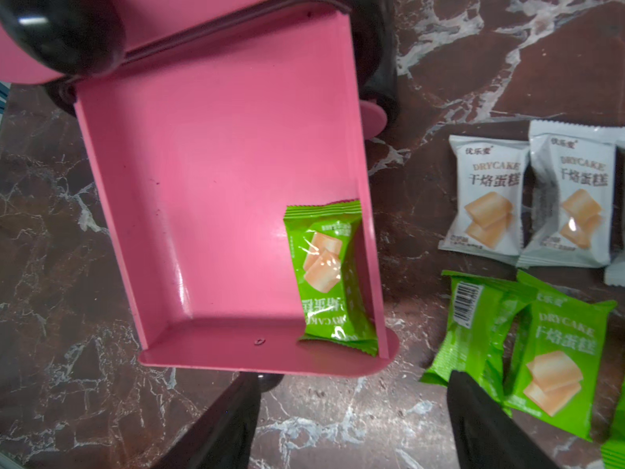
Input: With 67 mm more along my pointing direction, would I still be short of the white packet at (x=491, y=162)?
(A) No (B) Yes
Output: B
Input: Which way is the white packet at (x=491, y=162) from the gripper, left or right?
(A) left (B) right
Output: B
